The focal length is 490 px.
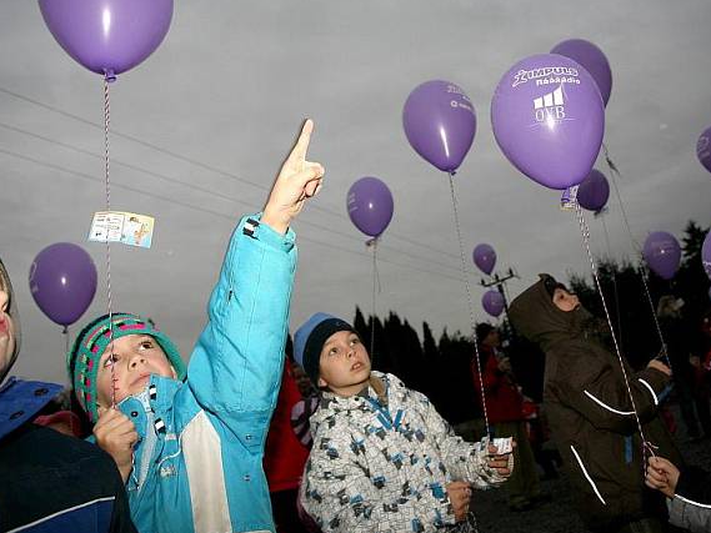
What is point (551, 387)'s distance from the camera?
10.5ft

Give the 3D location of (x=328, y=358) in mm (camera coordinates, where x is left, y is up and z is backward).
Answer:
(135, -492, -2714)

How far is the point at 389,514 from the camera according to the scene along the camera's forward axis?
2.08m

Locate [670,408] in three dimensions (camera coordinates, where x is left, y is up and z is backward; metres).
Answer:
(-7.98, -3.60, -11.80)

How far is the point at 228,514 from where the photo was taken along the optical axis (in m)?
1.65

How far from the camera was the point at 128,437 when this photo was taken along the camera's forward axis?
1712mm

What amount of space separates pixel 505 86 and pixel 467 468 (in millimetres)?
2487

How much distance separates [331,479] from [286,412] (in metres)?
1.97

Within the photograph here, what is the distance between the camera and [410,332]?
24.5 m

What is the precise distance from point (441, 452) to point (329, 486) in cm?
68

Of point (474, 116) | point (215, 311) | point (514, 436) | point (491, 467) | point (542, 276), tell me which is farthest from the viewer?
point (514, 436)

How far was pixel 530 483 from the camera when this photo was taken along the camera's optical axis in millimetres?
6290

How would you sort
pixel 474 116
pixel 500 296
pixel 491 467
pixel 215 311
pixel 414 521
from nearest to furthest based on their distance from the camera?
pixel 215 311 < pixel 414 521 < pixel 491 467 < pixel 474 116 < pixel 500 296

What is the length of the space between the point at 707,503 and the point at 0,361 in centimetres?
249

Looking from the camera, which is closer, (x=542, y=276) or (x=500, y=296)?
(x=542, y=276)

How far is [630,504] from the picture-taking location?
276cm

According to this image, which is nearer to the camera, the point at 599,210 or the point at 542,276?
the point at 542,276

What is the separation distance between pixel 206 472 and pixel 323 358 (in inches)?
44.3

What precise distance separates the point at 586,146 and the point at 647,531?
235cm

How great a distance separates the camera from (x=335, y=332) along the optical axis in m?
2.82

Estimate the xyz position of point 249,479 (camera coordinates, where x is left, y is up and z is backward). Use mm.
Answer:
(332, -684, -1686)

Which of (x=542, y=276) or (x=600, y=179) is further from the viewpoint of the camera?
(x=600, y=179)

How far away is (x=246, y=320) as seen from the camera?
137cm
